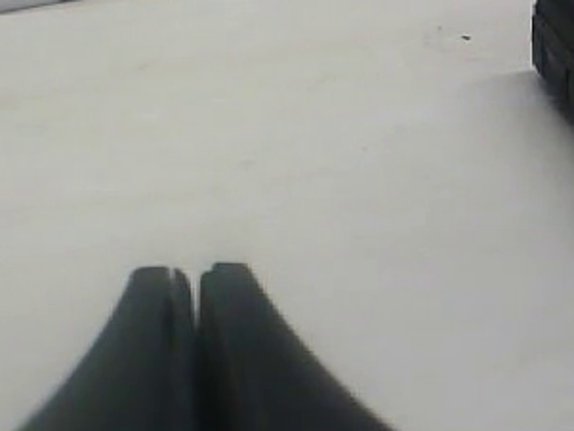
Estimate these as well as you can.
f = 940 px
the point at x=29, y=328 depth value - 37.5 centimetres
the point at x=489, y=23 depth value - 55.0 centimetres
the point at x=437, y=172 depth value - 44.1 centimetres
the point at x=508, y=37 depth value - 53.6 centimetres
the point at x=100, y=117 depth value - 49.8 centimetres
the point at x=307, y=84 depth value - 51.0 centimetres
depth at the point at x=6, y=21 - 60.0 centimetres
